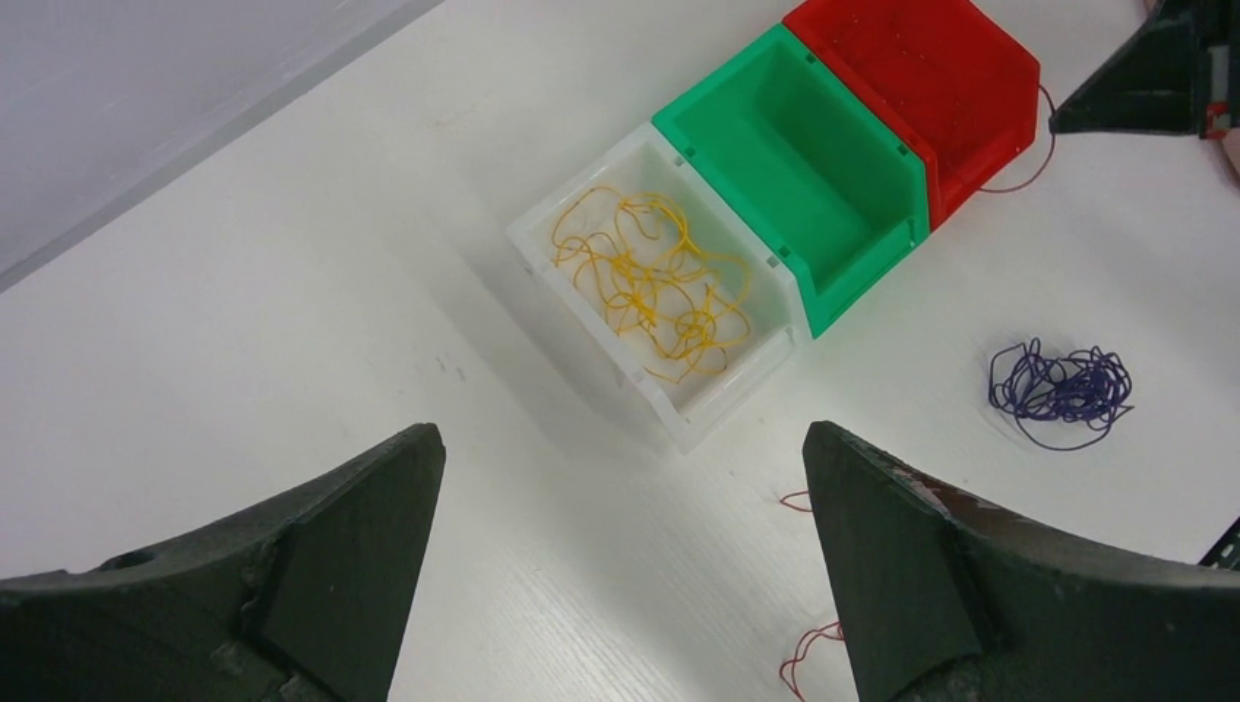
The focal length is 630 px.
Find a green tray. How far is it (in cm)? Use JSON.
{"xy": [794, 152], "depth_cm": 49.8}
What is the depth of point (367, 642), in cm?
10.5
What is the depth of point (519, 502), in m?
0.435
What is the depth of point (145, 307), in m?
0.451
